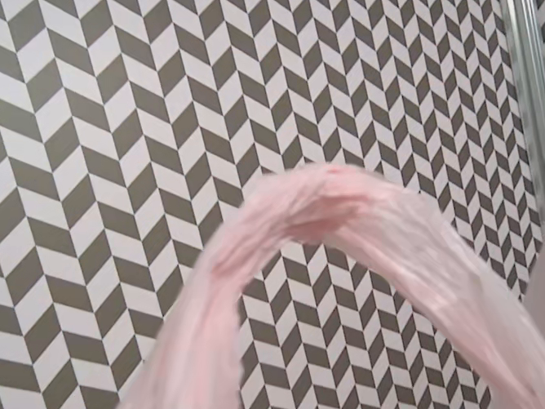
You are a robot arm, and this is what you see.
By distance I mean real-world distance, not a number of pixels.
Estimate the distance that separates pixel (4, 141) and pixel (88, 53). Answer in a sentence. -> The Euclidean distance from pixel (4, 141) to pixel (88, 53) measures 8.9 centimetres.
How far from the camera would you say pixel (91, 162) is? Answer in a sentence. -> In this image, the depth of pixel (91, 162) is roughly 42.5 centimetres.
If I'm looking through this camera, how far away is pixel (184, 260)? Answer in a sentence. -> In camera coordinates, pixel (184, 260) has a depth of 45.2 centimetres.
